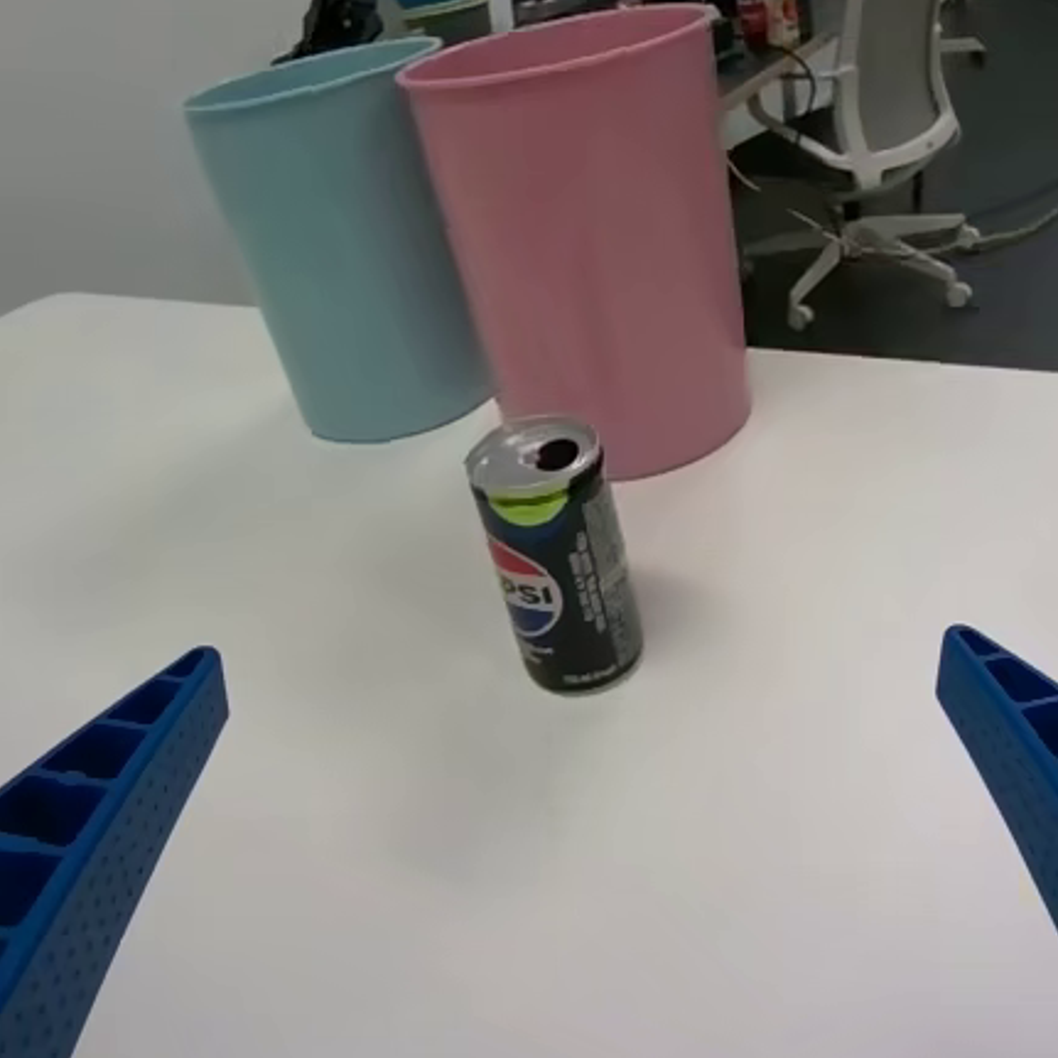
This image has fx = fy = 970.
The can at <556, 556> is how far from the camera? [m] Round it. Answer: The depth is 0.36 m.
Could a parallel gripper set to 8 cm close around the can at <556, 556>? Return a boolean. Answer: true
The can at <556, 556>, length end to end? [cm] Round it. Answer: around 11 cm
